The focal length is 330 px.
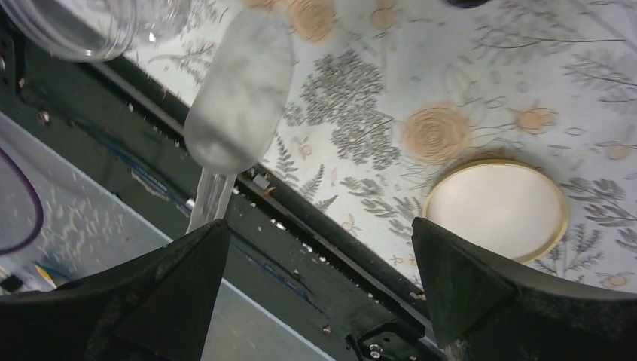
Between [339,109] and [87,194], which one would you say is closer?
[339,109]

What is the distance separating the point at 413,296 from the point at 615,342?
0.279 metres

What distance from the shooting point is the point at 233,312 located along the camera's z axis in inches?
15.36

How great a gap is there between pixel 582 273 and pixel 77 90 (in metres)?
0.430

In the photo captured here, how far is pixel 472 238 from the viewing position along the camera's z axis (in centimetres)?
23.1

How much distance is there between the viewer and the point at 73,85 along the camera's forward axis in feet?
0.943

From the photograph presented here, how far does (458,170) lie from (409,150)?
0.112ft

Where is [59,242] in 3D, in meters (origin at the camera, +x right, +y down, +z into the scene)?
(-0.357, 0.085, 0.447)

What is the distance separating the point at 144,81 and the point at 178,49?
2.43 inches

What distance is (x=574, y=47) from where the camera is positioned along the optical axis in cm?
16.2

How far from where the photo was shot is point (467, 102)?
0.191 meters

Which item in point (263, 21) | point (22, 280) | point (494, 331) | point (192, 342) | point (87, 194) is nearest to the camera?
point (494, 331)

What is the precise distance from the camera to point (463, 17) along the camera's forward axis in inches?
6.73

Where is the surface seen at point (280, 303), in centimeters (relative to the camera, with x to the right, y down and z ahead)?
(-4.1, 13.2, 34.8)

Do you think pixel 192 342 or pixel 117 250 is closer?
pixel 192 342

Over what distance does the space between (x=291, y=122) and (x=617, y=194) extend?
21.0 cm

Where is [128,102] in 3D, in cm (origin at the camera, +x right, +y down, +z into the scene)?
(-16.4, -6.7, 28.1)

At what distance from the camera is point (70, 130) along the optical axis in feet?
1.035

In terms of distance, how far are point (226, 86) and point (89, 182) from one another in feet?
0.736

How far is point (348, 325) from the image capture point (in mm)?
331

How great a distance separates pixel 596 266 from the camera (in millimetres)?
217

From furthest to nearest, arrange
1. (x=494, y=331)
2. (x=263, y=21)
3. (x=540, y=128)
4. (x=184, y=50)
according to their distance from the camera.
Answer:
(x=184, y=50), (x=263, y=21), (x=540, y=128), (x=494, y=331)
